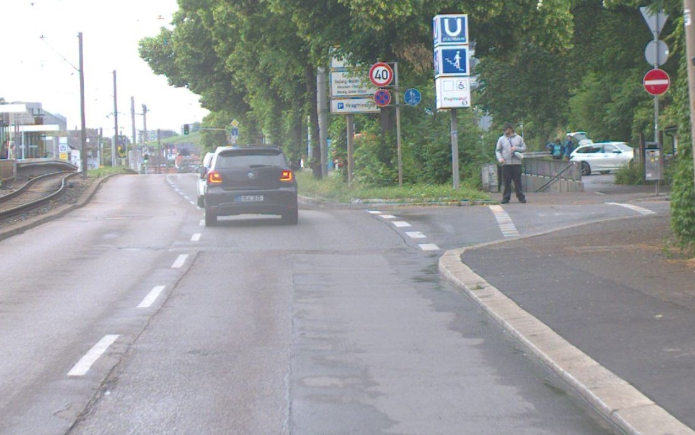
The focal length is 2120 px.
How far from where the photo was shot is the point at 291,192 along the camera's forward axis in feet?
120

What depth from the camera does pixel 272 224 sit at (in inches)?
1448

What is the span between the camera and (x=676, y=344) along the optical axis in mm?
14881

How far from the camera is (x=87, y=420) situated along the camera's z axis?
12116 millimetres

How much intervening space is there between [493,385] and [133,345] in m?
3.86

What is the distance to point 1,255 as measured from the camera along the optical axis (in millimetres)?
29284

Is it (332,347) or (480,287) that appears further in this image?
(480,287)

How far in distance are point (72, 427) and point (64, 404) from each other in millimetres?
1116

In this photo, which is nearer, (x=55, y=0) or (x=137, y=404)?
(x=137, y=404)

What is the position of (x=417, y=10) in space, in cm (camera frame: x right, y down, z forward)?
(171, -500, 5161)

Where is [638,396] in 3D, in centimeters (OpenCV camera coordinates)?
(172, 105, 1258)

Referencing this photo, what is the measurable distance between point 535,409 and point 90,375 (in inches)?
138

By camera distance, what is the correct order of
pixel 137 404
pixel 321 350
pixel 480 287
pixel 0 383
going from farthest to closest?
pixel 480 287 → pixel 321 350 → pixel 0 383 → pixel 137 404

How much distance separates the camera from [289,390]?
13739 millimetres

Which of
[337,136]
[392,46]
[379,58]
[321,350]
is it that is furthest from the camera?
[337,136]

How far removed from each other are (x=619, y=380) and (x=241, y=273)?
40.5ft

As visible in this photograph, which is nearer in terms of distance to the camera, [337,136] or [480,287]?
[480,287]

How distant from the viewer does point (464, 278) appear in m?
24.1

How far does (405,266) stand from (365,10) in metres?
29.4

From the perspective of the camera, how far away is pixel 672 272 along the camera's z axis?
71.8ft

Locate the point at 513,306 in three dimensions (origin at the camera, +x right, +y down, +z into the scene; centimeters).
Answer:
(150, 80, 1928)

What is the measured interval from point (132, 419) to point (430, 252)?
17.5 m

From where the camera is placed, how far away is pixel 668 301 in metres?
18.8
